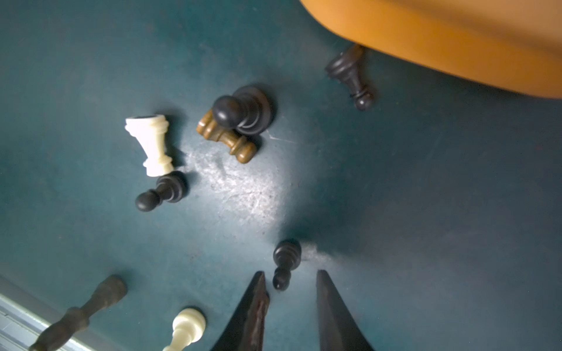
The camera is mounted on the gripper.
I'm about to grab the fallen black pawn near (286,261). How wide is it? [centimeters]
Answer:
1.3 cm
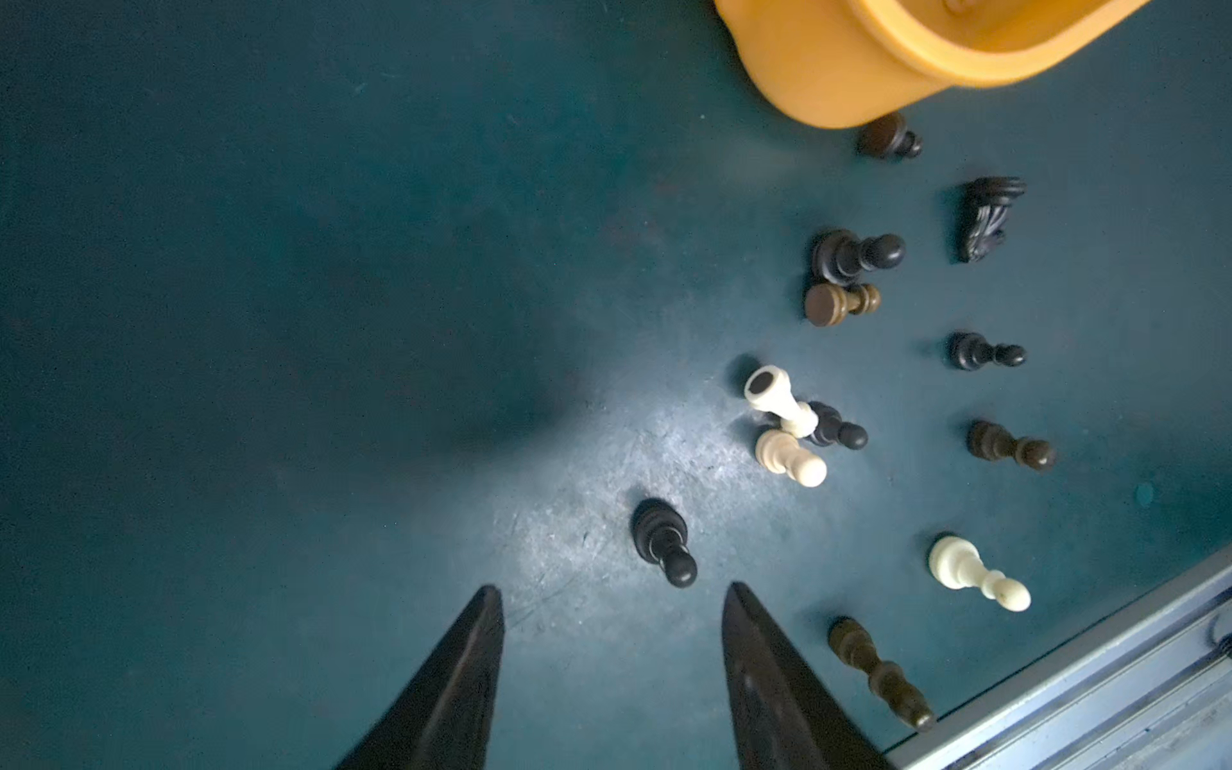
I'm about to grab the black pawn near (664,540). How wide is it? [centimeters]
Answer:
1.9 cm
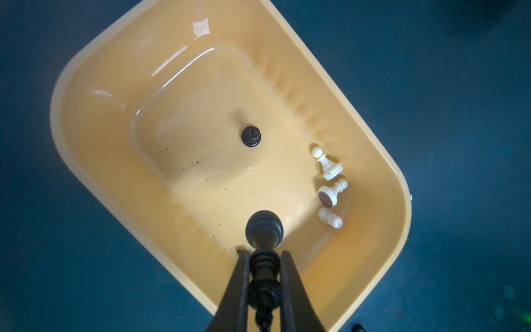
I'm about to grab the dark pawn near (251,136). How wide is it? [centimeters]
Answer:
1.9 cm
